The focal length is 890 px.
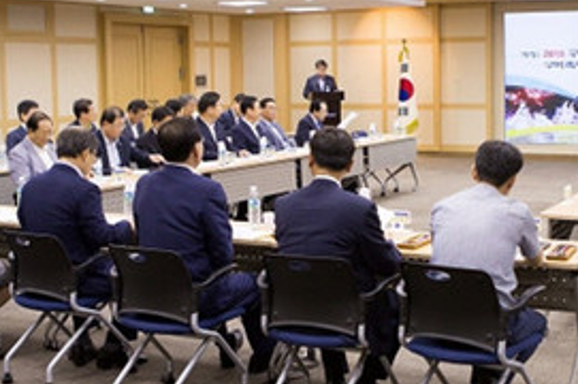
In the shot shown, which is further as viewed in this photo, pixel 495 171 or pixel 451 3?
pixel 451 3

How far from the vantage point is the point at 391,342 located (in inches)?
158

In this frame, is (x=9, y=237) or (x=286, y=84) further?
(x=286, y=84)

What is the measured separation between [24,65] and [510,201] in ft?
39.1

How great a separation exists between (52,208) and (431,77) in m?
12.8

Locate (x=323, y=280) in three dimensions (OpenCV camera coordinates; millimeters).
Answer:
(147, 366, 3736)

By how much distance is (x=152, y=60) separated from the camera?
16.5 metres

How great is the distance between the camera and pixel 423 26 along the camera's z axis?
16.6m

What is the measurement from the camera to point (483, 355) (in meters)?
3.53

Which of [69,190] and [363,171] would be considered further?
[363,171]

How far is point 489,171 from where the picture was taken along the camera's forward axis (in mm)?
3698

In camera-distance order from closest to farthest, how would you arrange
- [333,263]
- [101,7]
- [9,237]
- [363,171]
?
[333,263], [9,237], [363,171], [101,7]

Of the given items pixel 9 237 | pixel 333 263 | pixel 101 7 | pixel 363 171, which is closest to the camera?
pixel 333 263

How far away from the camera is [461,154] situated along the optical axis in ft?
53.4

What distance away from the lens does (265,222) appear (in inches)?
211

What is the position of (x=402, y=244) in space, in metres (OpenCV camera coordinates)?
(0.57, 0.26, 4.42)

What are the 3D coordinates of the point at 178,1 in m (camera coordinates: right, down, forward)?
(-1.77, -3.09, 14.54)

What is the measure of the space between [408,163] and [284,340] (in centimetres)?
802

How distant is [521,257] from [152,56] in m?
13.3

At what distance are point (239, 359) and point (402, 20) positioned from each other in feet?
42.8

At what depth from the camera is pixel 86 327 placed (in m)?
4.84

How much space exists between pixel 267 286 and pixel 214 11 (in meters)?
13.8

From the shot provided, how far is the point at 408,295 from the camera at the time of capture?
144 inches
